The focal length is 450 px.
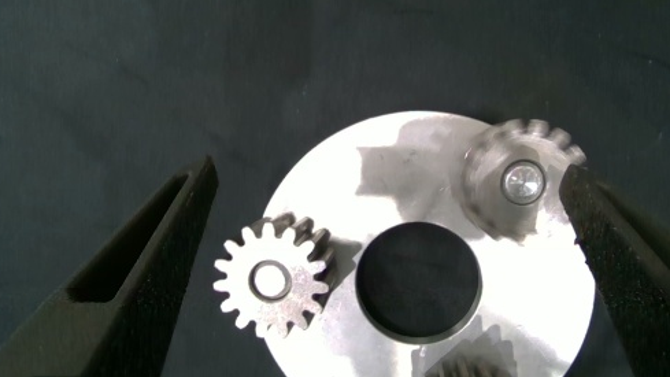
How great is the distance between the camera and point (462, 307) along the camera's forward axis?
182 mm

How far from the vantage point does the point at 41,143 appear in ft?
0.684

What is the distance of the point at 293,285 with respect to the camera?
15.7 cm

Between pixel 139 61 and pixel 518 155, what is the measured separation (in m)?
0.164

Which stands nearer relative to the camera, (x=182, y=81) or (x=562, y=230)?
(x=562, y=230)

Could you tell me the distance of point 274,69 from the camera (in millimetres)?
191

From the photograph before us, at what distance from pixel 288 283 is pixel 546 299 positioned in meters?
0.100

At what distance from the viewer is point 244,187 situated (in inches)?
7.72

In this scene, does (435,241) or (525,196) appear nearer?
(525,196)

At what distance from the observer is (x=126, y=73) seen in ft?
0.658

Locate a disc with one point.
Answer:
(537, 306)

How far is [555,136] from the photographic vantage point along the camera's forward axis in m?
0.152

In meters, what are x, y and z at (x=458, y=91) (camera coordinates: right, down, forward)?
(0.051, -0.040, 0.181)

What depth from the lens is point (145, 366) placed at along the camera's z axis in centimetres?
8.4

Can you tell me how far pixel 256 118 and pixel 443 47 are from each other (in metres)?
0.084

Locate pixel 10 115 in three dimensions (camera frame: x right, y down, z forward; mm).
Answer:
(-150, -34, 210)

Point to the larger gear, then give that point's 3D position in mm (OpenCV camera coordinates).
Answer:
[515, 183], at (63, -2, 152)

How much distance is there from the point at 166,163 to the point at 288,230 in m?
0.078

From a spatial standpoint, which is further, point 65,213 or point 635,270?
point 65,213
